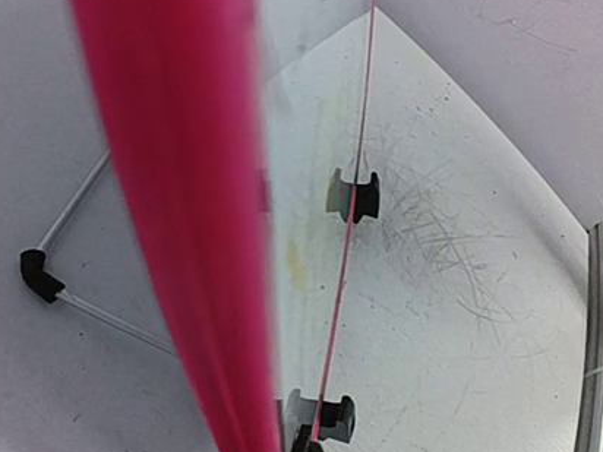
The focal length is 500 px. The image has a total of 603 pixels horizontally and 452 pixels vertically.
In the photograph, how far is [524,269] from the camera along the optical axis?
456 mm

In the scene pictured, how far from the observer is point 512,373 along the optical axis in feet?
1.18

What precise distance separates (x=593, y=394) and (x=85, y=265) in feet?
1.48

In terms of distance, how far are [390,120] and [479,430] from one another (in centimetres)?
28.4

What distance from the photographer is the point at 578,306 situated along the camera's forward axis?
0.49 metres

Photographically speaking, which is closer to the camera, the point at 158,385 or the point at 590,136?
the point at 158,385

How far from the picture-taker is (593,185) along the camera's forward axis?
627mm

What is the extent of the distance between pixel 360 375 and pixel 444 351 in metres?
0.08

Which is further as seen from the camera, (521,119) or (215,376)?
(521,119)

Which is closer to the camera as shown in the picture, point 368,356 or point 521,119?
point 368,356

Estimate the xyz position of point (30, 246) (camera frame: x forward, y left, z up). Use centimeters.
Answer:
(20.6, 12.5, -1.0)

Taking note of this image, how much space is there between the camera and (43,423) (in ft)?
0.56

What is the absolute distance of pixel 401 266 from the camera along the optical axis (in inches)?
13.69

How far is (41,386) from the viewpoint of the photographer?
17.8cm

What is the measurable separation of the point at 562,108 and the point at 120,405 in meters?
0.64

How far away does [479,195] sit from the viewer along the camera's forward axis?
0.48m

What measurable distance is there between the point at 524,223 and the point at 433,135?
0.474ft

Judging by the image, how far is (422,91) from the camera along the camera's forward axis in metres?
0.54

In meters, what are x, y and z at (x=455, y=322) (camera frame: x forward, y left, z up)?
(0.350, -0.113, -0.071)

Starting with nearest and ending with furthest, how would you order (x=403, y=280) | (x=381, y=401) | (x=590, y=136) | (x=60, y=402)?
(x=60, y=402) → (x=381, y=401) → (x=403, y=280) → (x=590, y=136)

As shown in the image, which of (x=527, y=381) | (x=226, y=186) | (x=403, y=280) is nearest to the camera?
(x=226, y=186)

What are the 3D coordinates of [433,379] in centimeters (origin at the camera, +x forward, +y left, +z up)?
(30.6, -8.6, -10.0)

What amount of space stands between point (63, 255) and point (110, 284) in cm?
2.6
